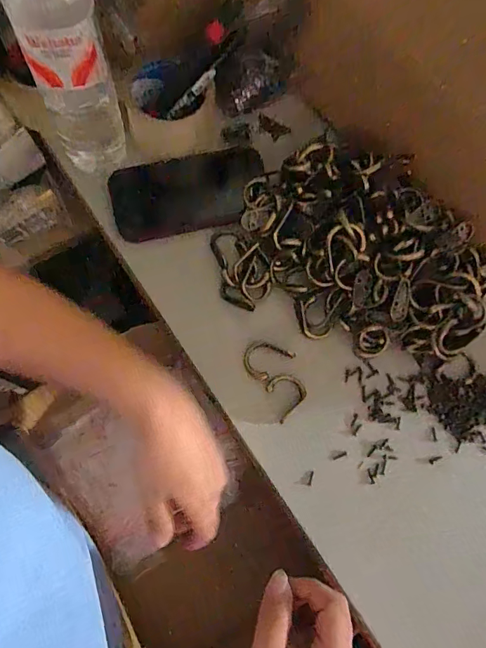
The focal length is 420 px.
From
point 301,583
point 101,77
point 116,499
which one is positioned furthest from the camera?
point 116,499

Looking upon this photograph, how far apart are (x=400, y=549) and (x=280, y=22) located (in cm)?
50.5

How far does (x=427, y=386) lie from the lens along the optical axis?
1.323ft

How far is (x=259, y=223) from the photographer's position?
0.419 meters

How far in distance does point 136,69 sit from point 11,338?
29.6 cm

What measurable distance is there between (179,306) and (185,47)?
25.0 centimetres

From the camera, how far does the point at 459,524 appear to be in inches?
14.37

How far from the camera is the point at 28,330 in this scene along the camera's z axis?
1.029 ft

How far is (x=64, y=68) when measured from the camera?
1.114 ft

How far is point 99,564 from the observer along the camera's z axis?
1.128 ft

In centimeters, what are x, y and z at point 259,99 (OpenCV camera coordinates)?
(1.6, -24.5, 49.4)

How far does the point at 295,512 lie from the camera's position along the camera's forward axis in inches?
13.72

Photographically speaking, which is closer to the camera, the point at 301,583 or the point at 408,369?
the point at 301,583

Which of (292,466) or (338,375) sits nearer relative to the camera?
(292,466)

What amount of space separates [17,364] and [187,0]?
1.152 feet

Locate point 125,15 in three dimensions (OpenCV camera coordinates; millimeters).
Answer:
(-105, -267, 390)

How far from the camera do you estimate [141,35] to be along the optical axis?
0.410 m

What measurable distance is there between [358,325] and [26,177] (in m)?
0.411

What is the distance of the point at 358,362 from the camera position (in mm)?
403

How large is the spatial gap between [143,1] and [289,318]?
11.94 inches

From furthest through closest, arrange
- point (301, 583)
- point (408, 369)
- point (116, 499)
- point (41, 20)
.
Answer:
point (116, 499) → point (408, 369) → point (41, 20) → point (301, 583)

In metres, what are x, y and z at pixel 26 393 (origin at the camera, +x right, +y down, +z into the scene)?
(-0.214, 0.071, 0.395)
